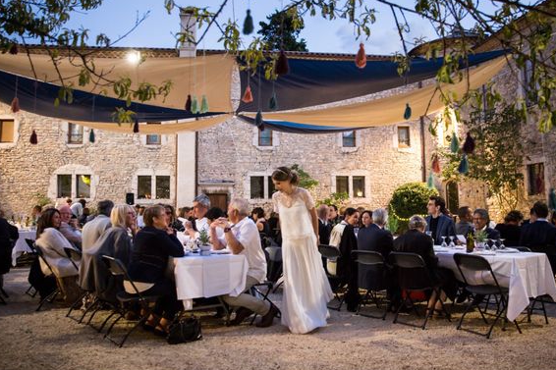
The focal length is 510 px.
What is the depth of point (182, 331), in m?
4.64
